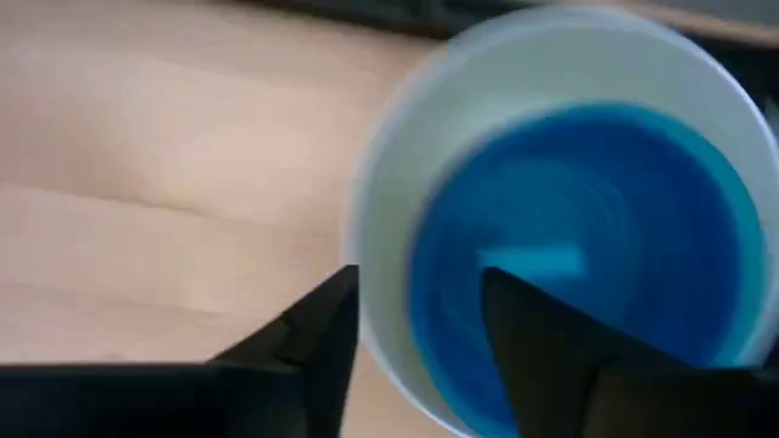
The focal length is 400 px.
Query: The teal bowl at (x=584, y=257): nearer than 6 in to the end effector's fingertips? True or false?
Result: True
